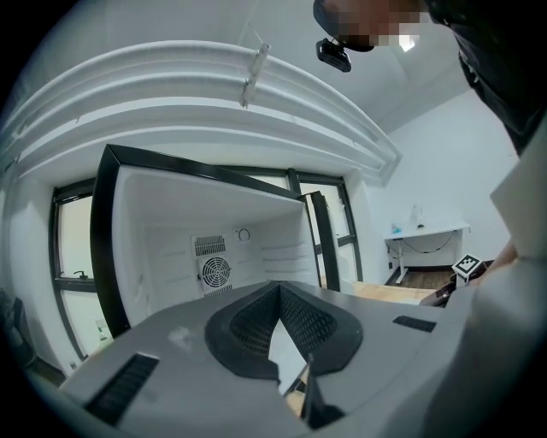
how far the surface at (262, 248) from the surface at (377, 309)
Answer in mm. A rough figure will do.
411 millimeters

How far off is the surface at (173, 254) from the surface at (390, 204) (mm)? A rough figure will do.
2826 millimeters

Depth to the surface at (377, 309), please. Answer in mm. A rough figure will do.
53 millimeters

